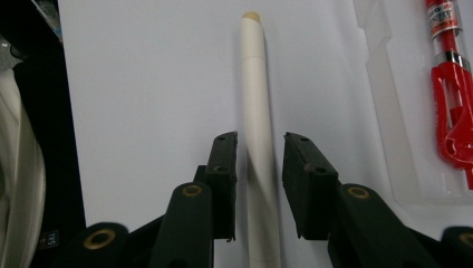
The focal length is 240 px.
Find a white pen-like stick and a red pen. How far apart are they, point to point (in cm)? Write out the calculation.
White pen-like stick: at (258, 128), depth ≈ 11.4 cm
Red pen: at (455, 105), depth ≈ 11.1 cm
Difference in the image plane ≈ 9.1 cm
Depth difference = 11.4 - 11.1 = 0.3 cm
Distance = √(difference in the image plane² + depth difference²) = √(9.1² + 0.3²) = 9.1 cm
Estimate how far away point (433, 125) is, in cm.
11.7
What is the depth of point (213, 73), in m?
0.13
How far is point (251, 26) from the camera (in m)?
0.12
